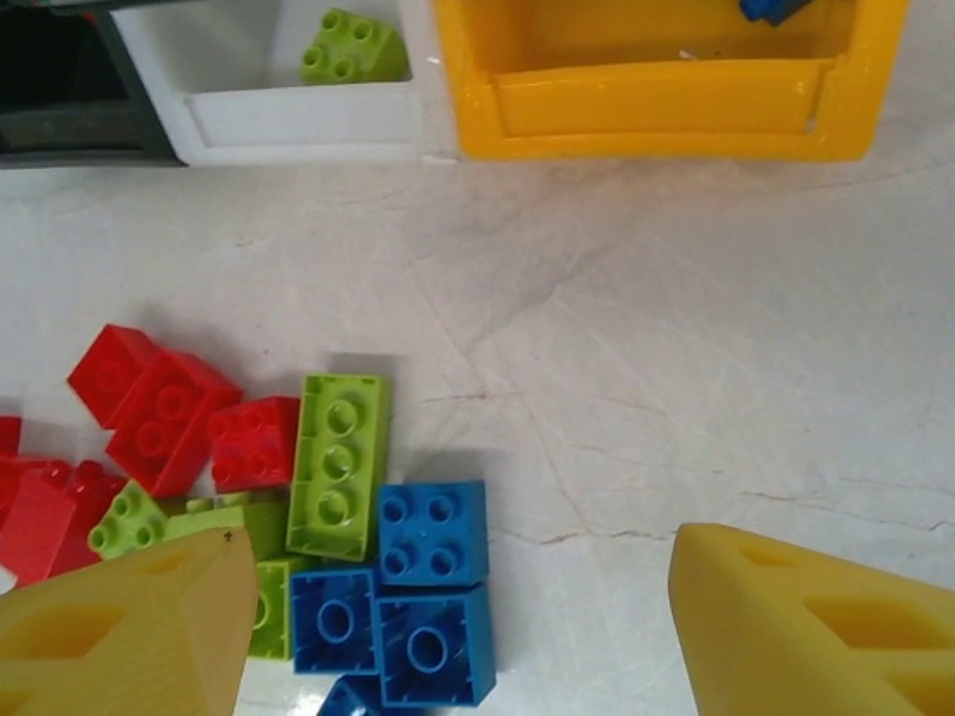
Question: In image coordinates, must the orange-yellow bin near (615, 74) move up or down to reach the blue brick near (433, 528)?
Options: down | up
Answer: down

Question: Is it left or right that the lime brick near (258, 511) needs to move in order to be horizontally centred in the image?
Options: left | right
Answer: right

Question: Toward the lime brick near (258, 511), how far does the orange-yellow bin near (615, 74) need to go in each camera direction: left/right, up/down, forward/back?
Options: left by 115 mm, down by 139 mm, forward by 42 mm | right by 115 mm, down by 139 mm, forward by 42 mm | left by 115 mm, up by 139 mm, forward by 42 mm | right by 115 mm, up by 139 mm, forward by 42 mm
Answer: left by 115 mm, down by 139 mm, forward by 42 mm

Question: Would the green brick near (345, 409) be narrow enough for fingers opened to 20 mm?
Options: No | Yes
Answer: No

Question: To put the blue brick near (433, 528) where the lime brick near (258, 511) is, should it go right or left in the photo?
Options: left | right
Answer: left

